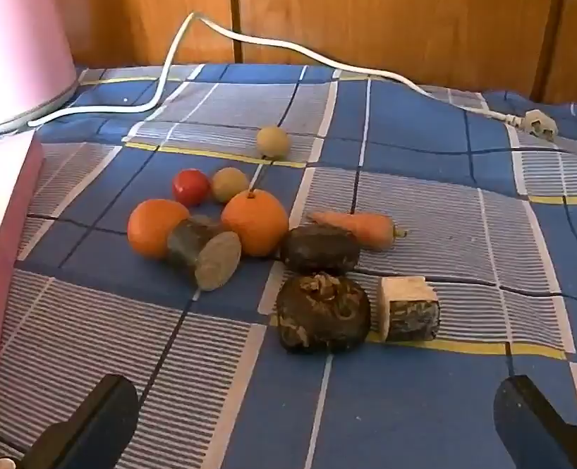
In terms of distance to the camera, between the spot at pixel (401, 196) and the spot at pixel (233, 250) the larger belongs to the spot at pixel (401, 196).
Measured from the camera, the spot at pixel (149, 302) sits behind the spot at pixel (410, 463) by 73 mm.
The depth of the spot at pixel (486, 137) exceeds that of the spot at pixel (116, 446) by 257 mm.
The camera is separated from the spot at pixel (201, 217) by 240 mm.
